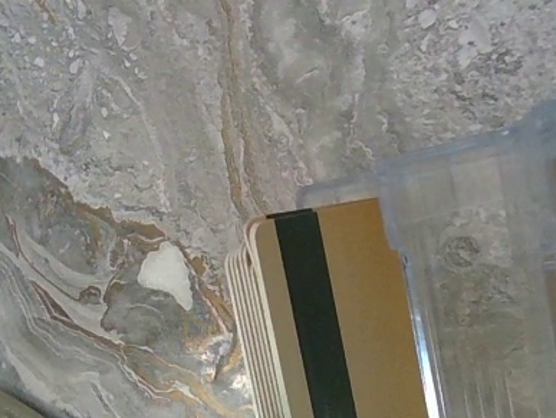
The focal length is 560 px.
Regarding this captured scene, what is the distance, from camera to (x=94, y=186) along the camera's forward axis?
0.605 ft

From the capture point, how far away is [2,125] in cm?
20.2

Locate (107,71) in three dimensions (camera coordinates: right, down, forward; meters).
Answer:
(-0.052, -0.042, 0.178)

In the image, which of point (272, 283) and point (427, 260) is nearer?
point (272, 283)

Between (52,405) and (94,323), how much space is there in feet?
0.136

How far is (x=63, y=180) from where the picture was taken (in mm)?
190

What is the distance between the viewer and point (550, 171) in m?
0.123

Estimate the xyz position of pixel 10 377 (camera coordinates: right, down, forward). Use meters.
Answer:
(-0.102, 0.064, 0.211)

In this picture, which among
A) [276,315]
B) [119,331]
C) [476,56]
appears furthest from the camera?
[119,331]

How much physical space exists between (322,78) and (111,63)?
7.0cm

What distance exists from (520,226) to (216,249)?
0.083 m

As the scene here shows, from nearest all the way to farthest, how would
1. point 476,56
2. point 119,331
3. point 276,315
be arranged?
1. point 276,315
2. point 476,56
3. point 119,331

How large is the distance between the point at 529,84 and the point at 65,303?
159mm

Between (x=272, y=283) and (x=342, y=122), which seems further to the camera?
(x=342, y=122)

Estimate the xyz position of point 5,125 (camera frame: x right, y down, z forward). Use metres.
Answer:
(-0.095, -0.029, 0.201)

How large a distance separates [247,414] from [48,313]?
0.084 meters

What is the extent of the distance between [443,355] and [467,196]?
0.040 metres

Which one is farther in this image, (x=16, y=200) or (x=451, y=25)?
(x=16, y=200)

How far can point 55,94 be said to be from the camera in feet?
0.620

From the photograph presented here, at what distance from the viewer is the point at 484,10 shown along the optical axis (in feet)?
0.419

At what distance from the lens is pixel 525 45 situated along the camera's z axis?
0.124 m

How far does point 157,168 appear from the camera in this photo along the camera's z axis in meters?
0.172

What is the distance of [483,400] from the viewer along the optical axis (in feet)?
0.433
